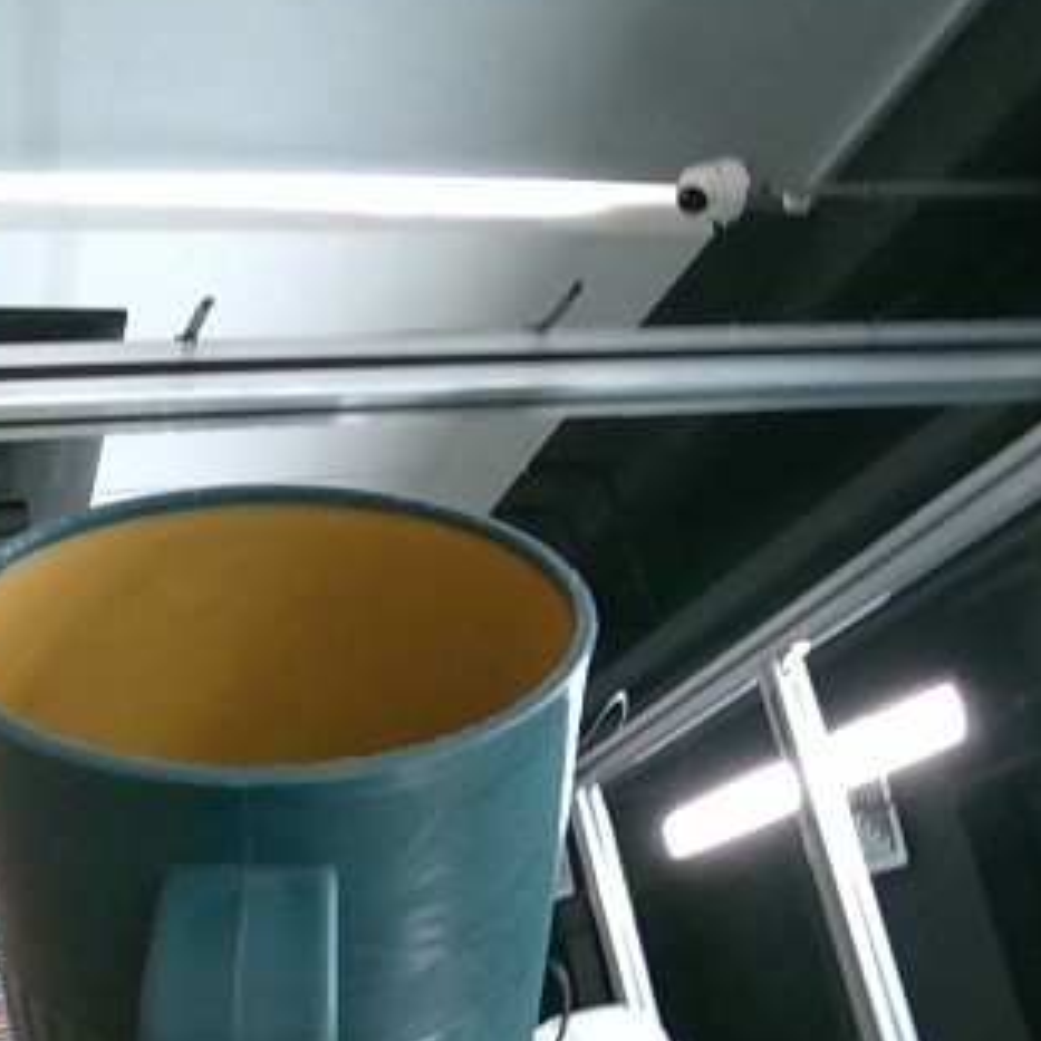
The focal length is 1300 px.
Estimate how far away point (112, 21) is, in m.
2.837
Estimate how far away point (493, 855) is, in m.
0.134
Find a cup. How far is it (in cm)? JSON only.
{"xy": [266, 721], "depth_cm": 18.5}
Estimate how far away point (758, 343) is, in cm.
87.7
